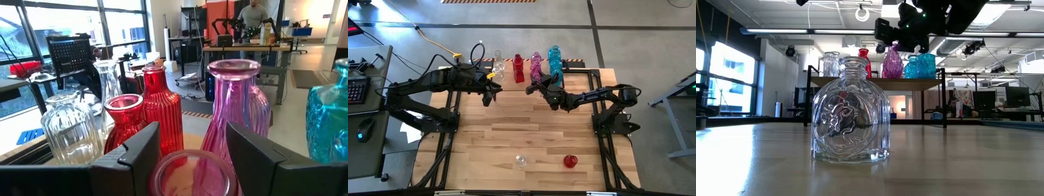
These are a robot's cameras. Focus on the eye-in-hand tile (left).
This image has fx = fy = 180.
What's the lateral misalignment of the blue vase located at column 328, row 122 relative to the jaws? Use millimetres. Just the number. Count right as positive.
+129
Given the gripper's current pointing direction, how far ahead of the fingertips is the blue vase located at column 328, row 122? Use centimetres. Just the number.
4.8
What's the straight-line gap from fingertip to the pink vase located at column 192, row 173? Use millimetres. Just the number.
30
